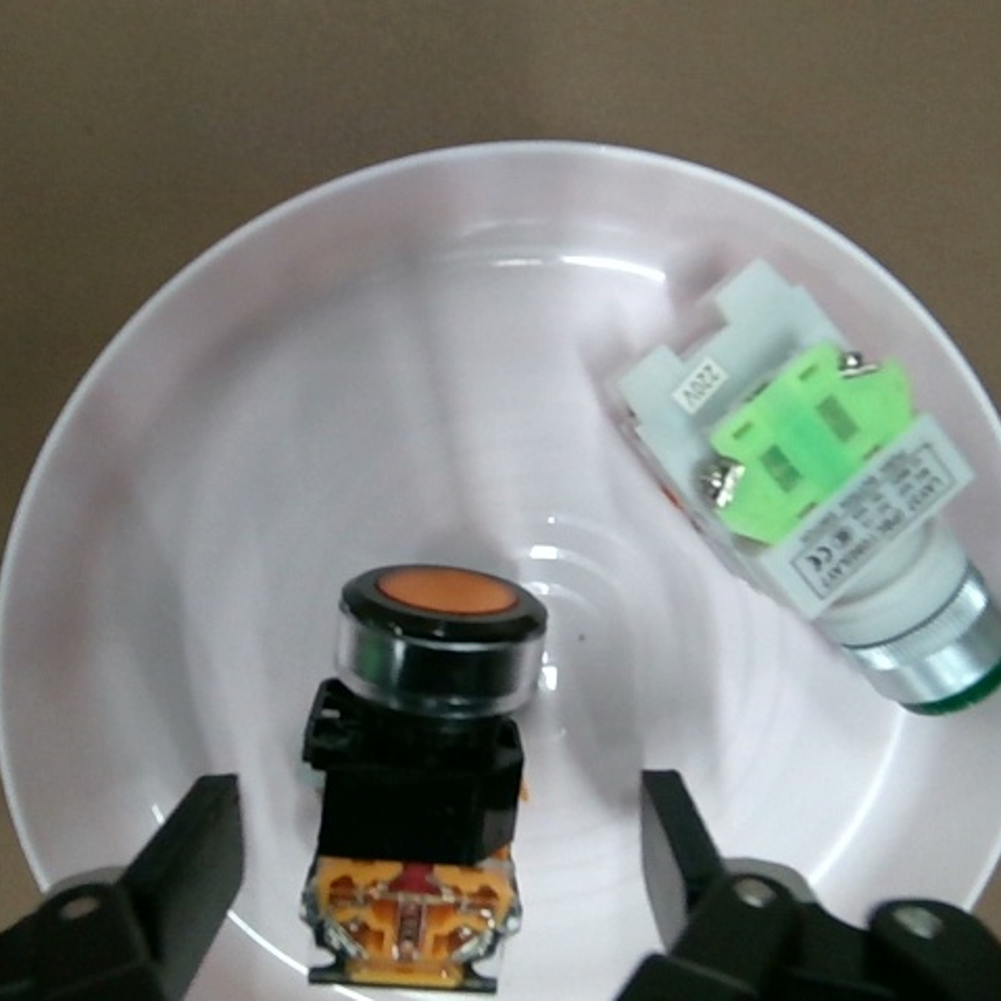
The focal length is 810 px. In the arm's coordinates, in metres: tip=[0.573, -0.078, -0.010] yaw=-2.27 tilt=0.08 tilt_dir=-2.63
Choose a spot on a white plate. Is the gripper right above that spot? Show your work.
White plate: pixel (365, 386)
Spot straight below the gripper: (439, 797)
Error right in the image ≈ -0.011 m
Error up in the image ≈ 0.082 m
Image right, in the arm's axes = (cos(yaw), sin(yaw)) = (cos(-2.27), sin(-2.27)) = (-0.644, -0.765)
Image up, in the arm's axes = (-sin(yaw), cos(yaw)) = (0.765, -0.644)
Move = error right × image right + error up × image up = -0.011 × (-0.644, -0.765) + 0.082 × (0.765, -0.644) = (0.070, -0.044) m
Target = tip + move = (0.573, -0.078) + (0.070, -0.044) = (0.643, -0.122) m
Length of the move = √(0.070² + (-0.044)²) = 0.083 m
Lined up (within 0.02 m)? 0.083 ≥ 0.02, so no
